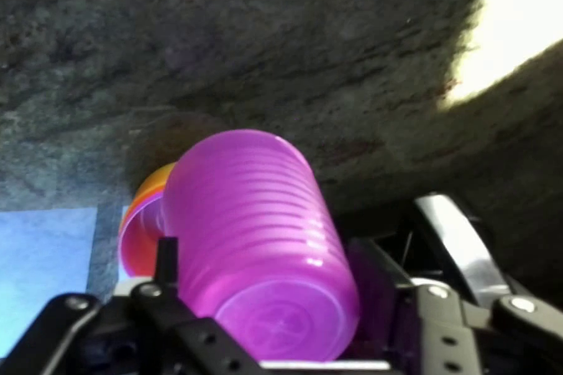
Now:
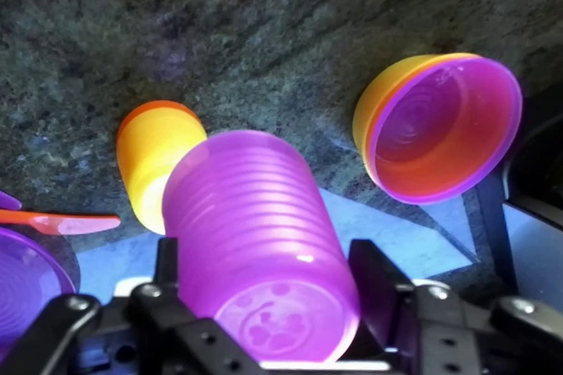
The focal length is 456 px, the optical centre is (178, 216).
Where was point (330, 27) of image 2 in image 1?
[110, 112]
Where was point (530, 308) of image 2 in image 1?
on the gripper
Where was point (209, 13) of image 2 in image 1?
out of view
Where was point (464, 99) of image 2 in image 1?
hidden
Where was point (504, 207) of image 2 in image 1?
hidden
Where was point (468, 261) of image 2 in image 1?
hidden
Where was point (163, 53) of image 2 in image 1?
out of view
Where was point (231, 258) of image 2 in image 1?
moved
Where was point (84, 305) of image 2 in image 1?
on the gripper
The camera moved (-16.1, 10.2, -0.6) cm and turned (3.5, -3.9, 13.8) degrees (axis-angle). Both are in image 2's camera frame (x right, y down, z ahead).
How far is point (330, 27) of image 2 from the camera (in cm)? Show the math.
Same point in image 1: (110, 112)
Lens distortion: small
Without the rotation = (110, 112) rotated by (-3.5, 3.9, -13.8) degrees = (123, 157)
Shift in x = 123 − 330 = -207 px
Pixels from centre = 123 − 178 = -55 px
Depth = (focal length × move right − pixels from centre × move ahead) / shift = (456 × (-16.1) − (-55) × (-0.6)) / (-207) = (-7341.6 − 33) / (-207) = -7374.6 / (-207) = 35.6 cm
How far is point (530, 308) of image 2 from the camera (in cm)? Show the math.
Same point in image 1: it moves with the camera, so can't triangulate
Depth by eye ≈ 11.2 cm
